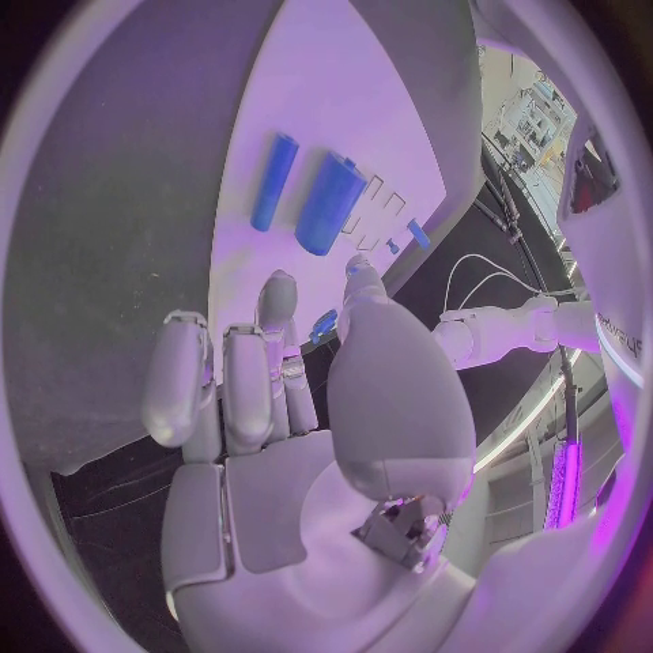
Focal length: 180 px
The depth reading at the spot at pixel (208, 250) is eleven centimetres.
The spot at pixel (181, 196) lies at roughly eight centimetres from the camera.
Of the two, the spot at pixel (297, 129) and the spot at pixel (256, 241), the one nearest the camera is the spot at pixel (297, 129).
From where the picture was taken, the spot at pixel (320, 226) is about twelve centimetres away.
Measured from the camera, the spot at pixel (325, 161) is ten centimetres away.
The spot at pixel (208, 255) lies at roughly twelve centimetres from the camera.
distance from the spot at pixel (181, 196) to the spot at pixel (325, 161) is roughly nine centimetres
